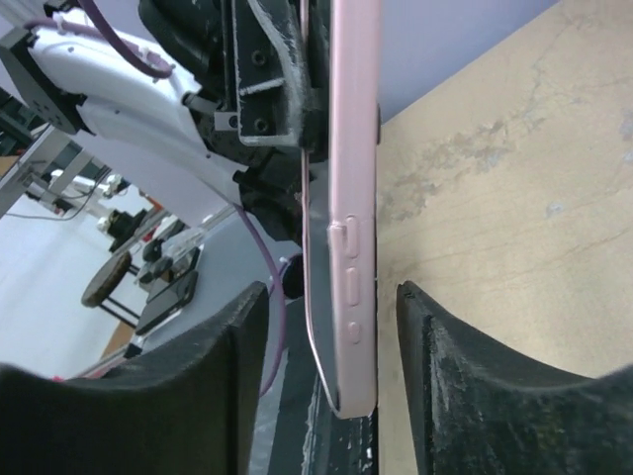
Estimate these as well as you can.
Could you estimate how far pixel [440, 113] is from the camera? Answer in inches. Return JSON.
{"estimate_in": 22.3}
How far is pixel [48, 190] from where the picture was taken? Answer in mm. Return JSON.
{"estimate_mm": 1165}
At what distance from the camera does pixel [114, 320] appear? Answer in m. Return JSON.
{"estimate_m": 2.801}
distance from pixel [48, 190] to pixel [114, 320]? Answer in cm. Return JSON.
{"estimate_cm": 185.8}
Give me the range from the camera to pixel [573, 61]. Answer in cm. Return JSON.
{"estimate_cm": 43.5}
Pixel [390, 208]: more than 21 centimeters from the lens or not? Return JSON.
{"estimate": true}
